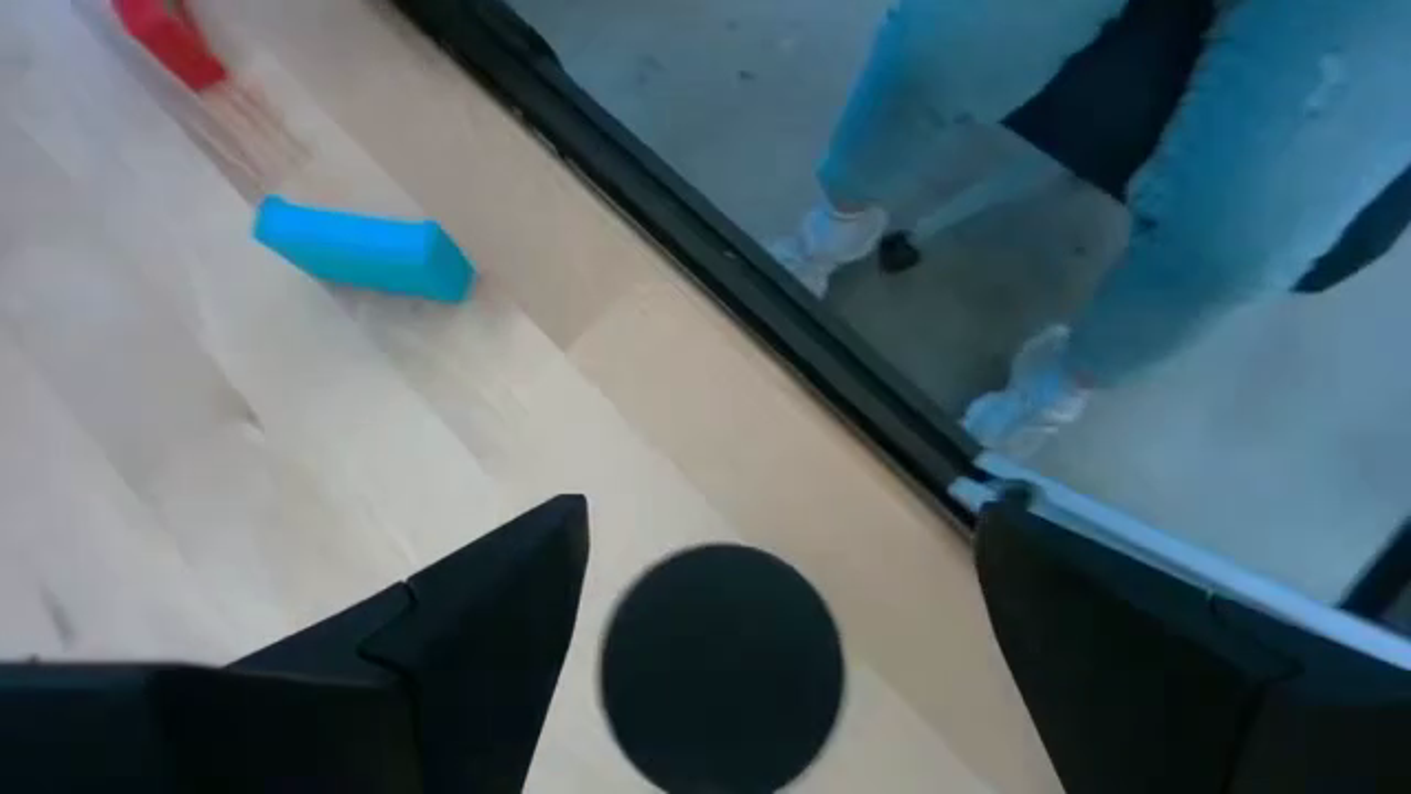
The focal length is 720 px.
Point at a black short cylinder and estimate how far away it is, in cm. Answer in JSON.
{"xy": [722, 667], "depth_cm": 13.0}
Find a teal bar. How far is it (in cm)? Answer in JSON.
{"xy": [362, 243], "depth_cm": 22.8}
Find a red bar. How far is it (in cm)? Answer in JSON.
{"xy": [164, 40], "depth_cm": 26.9}
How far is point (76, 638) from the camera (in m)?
0.235
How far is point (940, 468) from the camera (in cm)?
23.2
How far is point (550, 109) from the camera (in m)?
0.276
